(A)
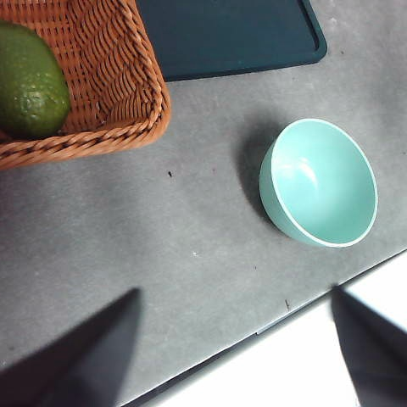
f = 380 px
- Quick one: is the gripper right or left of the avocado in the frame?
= right
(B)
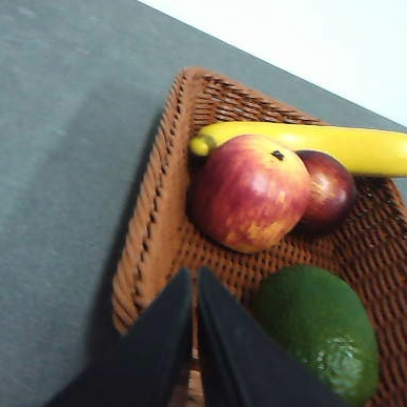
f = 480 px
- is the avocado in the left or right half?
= right
